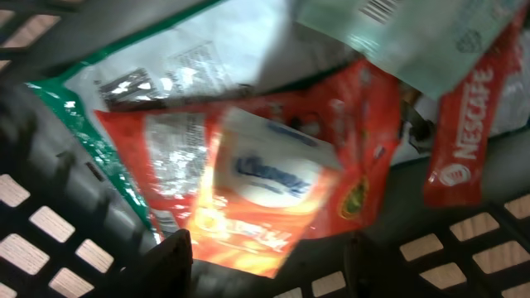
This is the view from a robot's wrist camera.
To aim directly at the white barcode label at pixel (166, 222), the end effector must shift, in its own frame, down.
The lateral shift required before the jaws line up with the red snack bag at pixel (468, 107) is 104 millimetres to the right.
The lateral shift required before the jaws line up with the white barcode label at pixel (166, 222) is 57 millimetres to the left.
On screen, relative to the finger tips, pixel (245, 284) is lower.
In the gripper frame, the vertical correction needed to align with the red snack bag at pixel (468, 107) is 31 millimetres up.
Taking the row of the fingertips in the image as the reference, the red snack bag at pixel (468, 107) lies above it.
